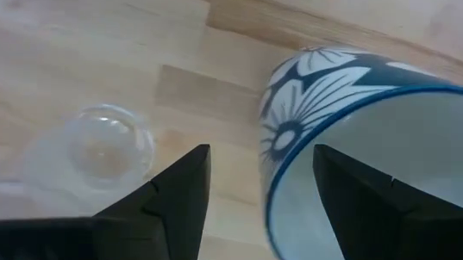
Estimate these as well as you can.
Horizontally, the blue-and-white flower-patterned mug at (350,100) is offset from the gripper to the right.
